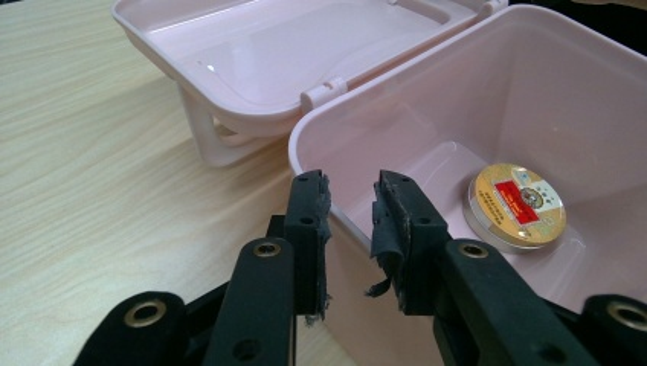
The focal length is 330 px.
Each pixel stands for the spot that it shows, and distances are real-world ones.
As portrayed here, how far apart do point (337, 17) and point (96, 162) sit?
21.7cm

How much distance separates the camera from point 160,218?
0.771ft

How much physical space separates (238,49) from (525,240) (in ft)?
0.769

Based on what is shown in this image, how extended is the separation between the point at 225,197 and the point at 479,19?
0.723ft

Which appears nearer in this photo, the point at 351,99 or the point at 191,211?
the point at 351,99

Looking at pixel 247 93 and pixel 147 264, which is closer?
pixel 247 93

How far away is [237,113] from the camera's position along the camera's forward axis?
148mm

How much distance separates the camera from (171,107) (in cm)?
29.6

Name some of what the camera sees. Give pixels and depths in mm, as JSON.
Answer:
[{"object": "red label", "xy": [518, 206], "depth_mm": 245}]

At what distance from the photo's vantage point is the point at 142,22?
21.1 centimetres

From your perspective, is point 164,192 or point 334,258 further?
point 164,192

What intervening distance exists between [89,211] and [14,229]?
0.142ft

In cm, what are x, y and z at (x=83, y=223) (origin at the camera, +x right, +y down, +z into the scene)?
(-16.5, 2.8, 22.5)

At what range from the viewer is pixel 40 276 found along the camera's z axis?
20.3 cm

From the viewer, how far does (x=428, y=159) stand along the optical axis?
0.291 metres

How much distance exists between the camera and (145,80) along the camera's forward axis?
0.312 meters

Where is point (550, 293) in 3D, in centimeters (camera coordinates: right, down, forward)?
(16.2, 7.9, 23.5)

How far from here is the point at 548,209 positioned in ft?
0.807
